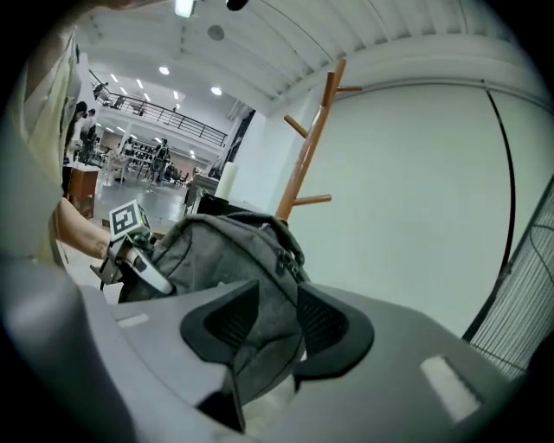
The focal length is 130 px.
Depth check: which is nearer the camera, the rack at 307,146 or the backpack at 233,252? Tell me briefly.

I'd say the backpack.

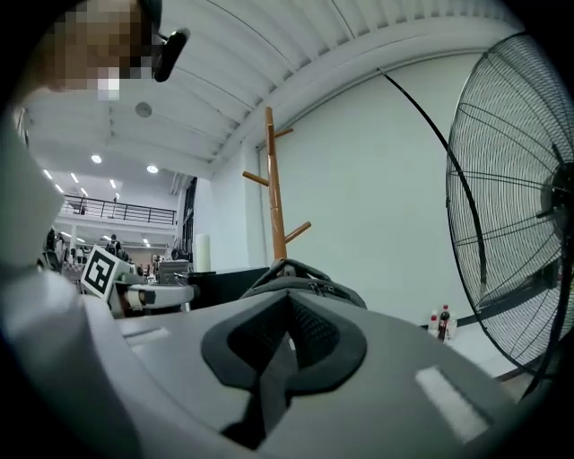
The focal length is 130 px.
Depth check: which is nearer the camera, the spot at pixel 317,209 or the spot at pixel 194,230? Tell me briefly.

I'd say the spot at pixel 317,209.

